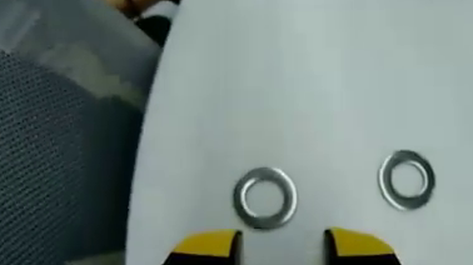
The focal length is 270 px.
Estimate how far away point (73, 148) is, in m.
0.142
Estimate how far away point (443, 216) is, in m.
0.117
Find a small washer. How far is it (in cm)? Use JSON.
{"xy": [262, 174], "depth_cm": 14.5}
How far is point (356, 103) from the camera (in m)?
0.163
